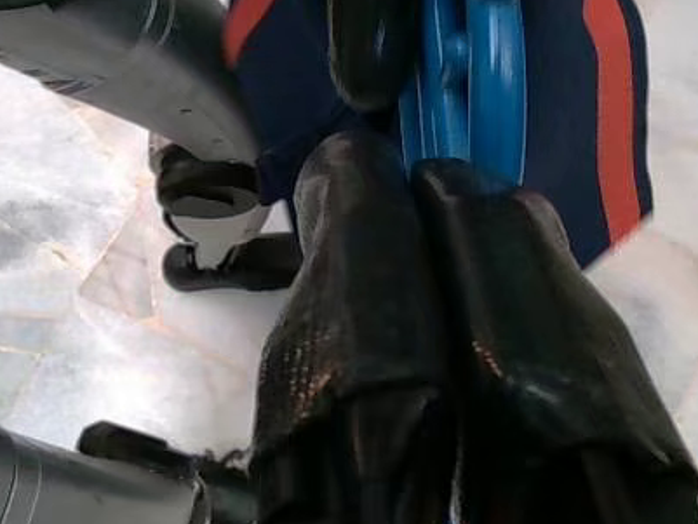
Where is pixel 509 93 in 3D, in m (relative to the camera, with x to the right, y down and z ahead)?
(0.022, -0.023, 0.093)

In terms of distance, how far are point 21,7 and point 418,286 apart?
0.867 ft

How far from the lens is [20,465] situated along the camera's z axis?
10.97 inches

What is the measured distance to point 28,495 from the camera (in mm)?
279

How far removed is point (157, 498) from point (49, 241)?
553 millimetres

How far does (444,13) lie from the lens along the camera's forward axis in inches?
4.16

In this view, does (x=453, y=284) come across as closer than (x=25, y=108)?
Yes

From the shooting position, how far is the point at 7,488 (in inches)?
10.66

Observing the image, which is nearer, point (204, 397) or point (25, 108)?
point (204, 397)

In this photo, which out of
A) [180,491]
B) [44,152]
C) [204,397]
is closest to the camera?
[180,491]

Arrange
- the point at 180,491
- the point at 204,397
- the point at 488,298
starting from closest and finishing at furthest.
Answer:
1. the point at 488,298
2. the point at 180,491
3. the point at 204,397

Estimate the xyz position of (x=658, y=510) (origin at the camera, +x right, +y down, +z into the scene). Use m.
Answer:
(0.030, 0.024, 0.067)

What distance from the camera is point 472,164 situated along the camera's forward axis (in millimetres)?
81

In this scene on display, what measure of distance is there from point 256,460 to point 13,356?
81.2 cm

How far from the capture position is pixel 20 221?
86.2 centimetres

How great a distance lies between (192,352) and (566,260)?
29.22 inches

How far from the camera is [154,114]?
37.2 centimetres

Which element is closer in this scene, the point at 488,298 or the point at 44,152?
the point at 488,298

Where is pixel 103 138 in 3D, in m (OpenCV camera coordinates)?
(-0.313, -0.158, 0.896)

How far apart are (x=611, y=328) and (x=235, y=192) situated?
420mm

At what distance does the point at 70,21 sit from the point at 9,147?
697 millimetres

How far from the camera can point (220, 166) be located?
0.449 m

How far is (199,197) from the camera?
0.471 m
